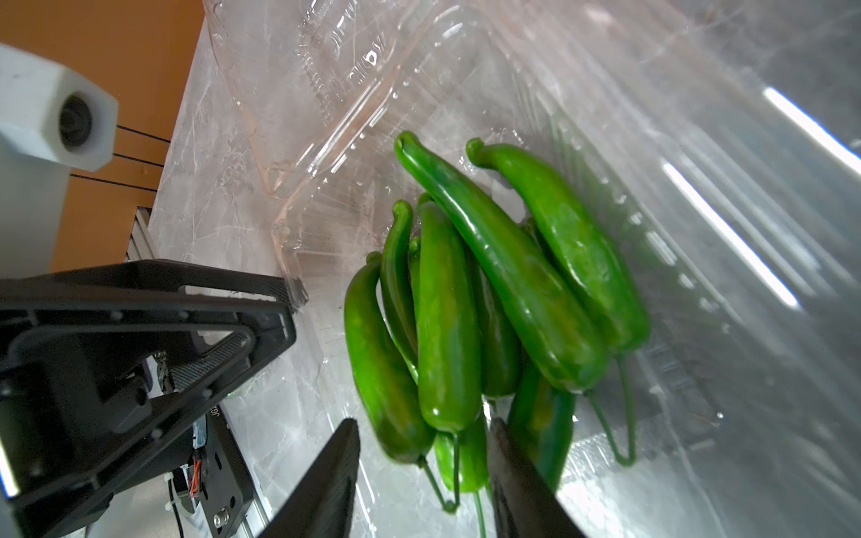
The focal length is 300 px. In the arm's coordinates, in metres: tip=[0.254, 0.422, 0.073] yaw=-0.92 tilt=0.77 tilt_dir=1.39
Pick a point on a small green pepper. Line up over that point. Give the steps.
Small green pepper: pixel (593, 271)
Where the gripper would land: (429, 431)
Offset right in the image ≈ 0.047 m
Offset up in the image ≈ 0.048 m
Image right, in the arm's axes = (cos(yaw), sin(yaw)) = (cos(-0.92), sin(-0.92)) = (0.606, -0.796)
Image up, in the arm's axes = (-sin(yaw), cos(yaw)) = (0.796, 0.606)
Move = offset right · image right + offset up · image up = 0.047 · (0.606, -0.796) + 0.048 · (0.796, 0.606) = (0.067, -0.008) m
New position = tip + move = (0.254, 0.422) + (0.067, -0.008) = (0.321, 0.414) m
Length of the move = √(0.067² + (-0.008)²) = 0.067 m
Lined up already (within 0.02 m)? 0.067 ≥ 0.02, so no
